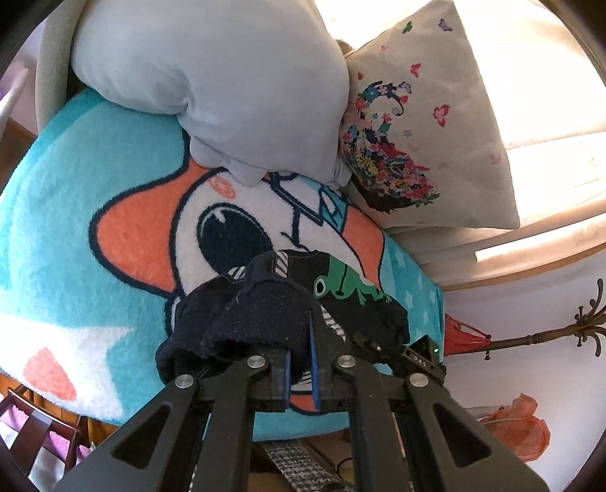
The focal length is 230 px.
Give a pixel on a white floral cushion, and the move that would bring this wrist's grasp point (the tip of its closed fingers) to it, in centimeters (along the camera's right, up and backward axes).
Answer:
[424,129], offset (13.7, 17.3, -7.4)

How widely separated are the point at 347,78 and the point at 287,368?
0.889ft

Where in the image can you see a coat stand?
(548, 333)

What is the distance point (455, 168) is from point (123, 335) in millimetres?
395

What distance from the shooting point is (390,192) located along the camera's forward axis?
1.058 ft

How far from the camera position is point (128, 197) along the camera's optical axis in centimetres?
17.6

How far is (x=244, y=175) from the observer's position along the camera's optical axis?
274 millimetres

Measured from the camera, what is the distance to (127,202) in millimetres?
175

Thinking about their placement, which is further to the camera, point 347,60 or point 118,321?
point 347,60

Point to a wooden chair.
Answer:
[34, 428]

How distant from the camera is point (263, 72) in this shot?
15.4 centimetres

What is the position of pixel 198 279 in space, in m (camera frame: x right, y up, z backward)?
(-0.102, -0.026, -0.216)

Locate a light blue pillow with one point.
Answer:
(212,83)

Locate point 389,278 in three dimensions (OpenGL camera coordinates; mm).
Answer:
(197, -55, -487)

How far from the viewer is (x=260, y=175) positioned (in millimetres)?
286

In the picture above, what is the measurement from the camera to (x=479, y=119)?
16.1 cm

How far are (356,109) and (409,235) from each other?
40.2 centimetres

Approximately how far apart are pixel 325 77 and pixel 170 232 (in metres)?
0.217

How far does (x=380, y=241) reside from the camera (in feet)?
1.583

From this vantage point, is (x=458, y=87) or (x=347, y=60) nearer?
(x=458, y=87)

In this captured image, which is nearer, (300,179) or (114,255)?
(114,255)
